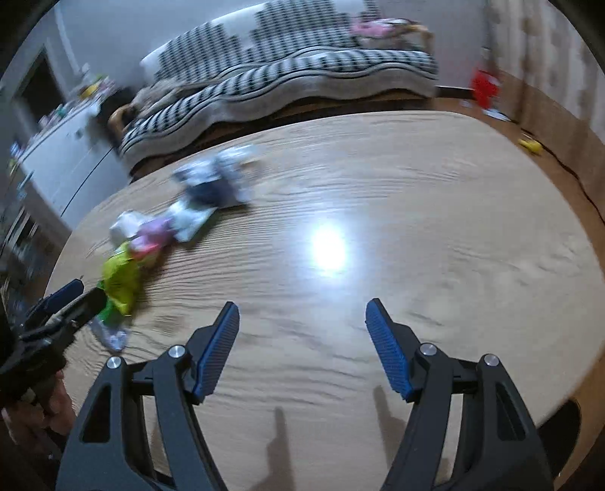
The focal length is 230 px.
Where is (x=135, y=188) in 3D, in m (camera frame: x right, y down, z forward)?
(-0.397, -0.139, 0.431)

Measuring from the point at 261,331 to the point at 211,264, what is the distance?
100 mm

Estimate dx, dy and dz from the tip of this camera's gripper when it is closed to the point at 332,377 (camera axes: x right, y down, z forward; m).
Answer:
(0.020, 0.059, 0.021)

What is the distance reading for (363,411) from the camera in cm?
13.0

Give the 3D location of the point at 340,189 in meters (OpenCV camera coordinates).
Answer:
(0.043, -0.068, 0.266)

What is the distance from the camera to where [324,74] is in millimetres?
745

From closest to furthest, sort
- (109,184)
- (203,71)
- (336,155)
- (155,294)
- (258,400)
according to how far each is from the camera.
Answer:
(258,400)
(155,294)
(336,155)
(203,71)
(109,184)

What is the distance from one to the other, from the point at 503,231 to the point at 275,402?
279 mm

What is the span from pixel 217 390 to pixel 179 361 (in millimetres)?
124

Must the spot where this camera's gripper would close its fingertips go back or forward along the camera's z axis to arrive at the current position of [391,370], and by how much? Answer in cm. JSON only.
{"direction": "back", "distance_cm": 5.3}

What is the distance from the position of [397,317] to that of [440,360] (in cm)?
10.6

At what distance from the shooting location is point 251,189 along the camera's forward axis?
11.92 inches

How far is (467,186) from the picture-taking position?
0.761 ft

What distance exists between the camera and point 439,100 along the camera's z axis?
1.404 meters

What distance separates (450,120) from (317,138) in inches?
10.87

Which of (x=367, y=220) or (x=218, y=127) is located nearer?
(x=367, y=220)

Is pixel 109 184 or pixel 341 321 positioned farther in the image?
pixel 109 184

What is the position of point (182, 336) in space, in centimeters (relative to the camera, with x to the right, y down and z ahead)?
(-11.9, 8.8, 19.3)

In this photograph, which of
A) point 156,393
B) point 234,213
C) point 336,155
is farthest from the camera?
point 336,155

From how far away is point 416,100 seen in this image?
0.849 meters

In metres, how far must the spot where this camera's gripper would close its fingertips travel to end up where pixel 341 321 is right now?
0.059

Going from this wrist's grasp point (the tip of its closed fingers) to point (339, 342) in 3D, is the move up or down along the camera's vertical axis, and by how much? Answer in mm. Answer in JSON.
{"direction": "down", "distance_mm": 37}

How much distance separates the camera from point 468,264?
0.176 m

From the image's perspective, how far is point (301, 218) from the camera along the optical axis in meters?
0.251

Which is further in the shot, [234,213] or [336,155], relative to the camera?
[336,155]

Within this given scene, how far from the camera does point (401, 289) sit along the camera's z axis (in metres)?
0.180

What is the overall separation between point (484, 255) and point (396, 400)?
0.158 meters
